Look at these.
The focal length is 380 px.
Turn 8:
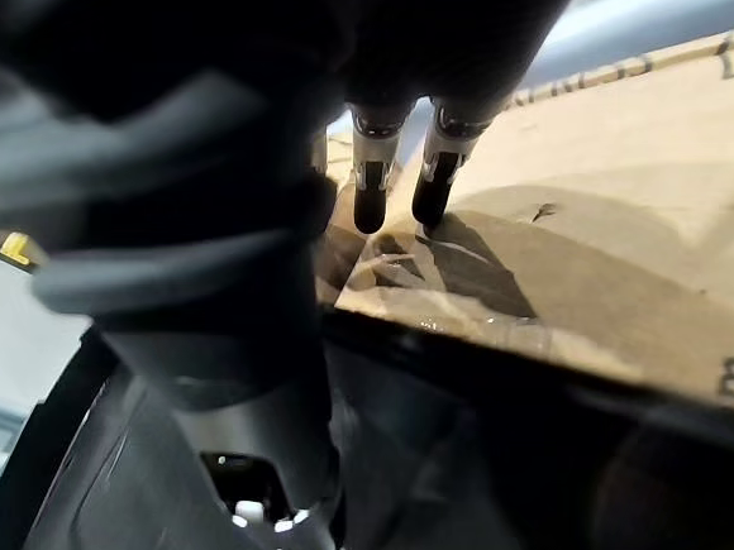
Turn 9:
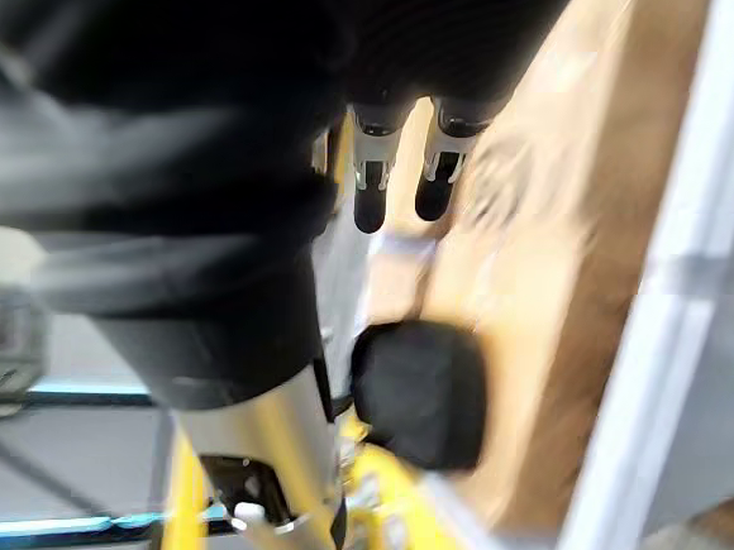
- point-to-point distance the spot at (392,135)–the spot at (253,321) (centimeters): 9.0
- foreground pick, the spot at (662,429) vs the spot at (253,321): spot at (253,321)
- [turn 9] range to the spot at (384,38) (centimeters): 6.5
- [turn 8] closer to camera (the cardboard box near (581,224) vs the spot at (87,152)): spot at (87,152)
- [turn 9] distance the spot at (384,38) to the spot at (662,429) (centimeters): 33.7
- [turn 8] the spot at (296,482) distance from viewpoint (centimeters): 7.0
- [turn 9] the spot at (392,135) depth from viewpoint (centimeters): 12.9
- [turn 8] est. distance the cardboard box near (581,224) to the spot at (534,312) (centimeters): 2.7
